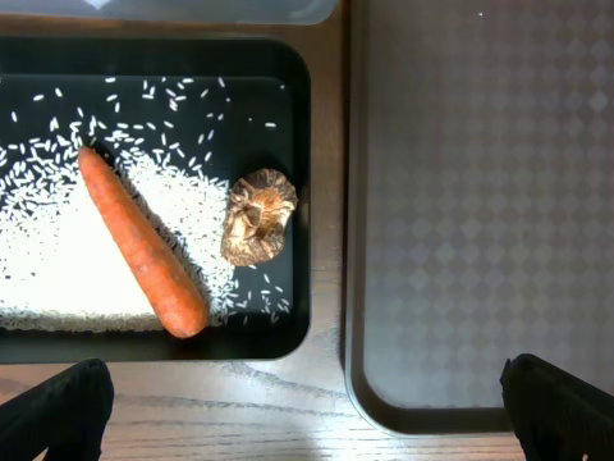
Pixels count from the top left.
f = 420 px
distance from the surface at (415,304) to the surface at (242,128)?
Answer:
7 inches
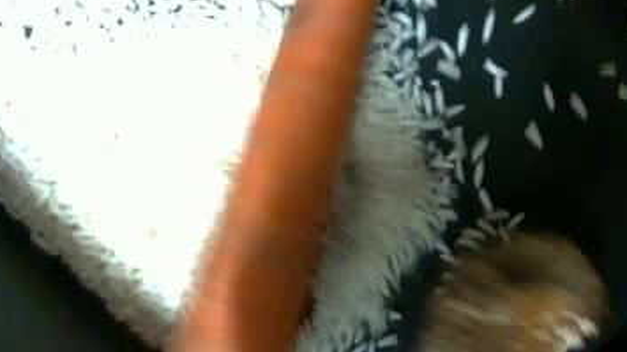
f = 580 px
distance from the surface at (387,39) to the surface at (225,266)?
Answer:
3 inches
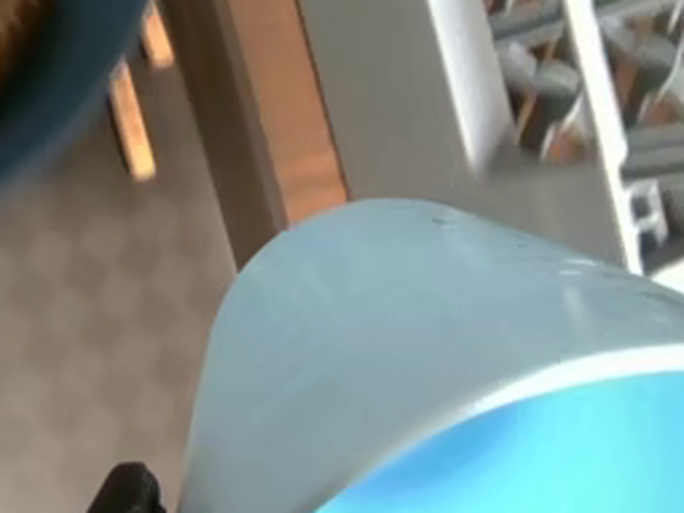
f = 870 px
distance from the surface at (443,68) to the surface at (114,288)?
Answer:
4 inches
